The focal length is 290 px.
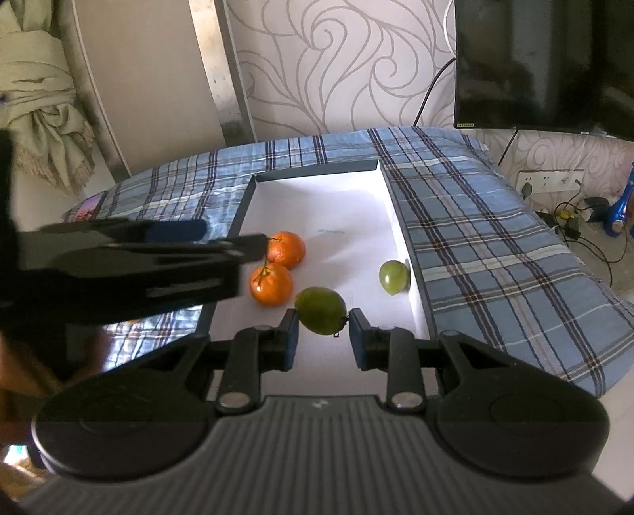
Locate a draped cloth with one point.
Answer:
(44, 111)

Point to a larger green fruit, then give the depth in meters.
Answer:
(321,310), 0.143 meters

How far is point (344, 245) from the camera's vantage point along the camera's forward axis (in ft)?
1.022

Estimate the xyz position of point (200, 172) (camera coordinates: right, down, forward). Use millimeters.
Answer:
(-216, -127, 485)

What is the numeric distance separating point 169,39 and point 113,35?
146 millimetres

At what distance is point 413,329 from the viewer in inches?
8.83

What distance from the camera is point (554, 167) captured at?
0.705 meters

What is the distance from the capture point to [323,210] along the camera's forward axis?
361 mm

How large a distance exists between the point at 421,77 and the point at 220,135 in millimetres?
464

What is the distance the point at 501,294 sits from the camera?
23.2cm

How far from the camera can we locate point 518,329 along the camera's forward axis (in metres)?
0.204

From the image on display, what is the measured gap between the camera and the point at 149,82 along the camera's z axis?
1.574 feet

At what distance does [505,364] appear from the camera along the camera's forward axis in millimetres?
62

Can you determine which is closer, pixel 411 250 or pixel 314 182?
pixel 411 250

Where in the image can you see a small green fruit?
(393, 276)

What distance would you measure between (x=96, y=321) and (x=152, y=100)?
612 millimetres

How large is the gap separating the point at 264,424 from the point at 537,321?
259 millimetres

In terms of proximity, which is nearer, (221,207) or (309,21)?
(221,207)

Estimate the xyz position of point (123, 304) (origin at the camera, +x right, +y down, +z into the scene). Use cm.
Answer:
(-7.8, 2.4, 9.5)

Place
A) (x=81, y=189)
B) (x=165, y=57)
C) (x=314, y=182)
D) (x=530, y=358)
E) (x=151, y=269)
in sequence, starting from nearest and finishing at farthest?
1. (x=151, y=269)
2. (x=530, y=358)
3. (x=314, y=182)
4. (x=165, y=57)
5. (x=81, y=189)
